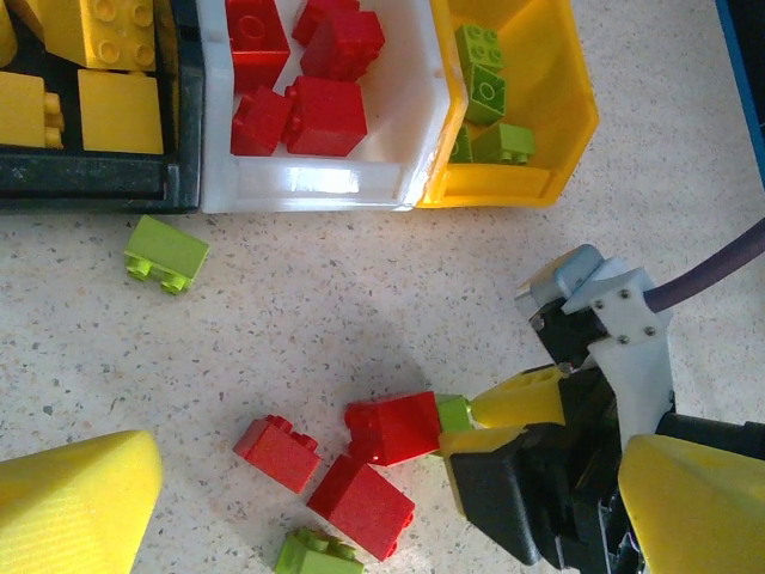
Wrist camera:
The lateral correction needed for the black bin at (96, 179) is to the left.
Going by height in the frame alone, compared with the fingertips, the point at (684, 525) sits lower.
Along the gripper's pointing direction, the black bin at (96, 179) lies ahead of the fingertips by 12 centimeters.
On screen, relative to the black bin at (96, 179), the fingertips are lower.
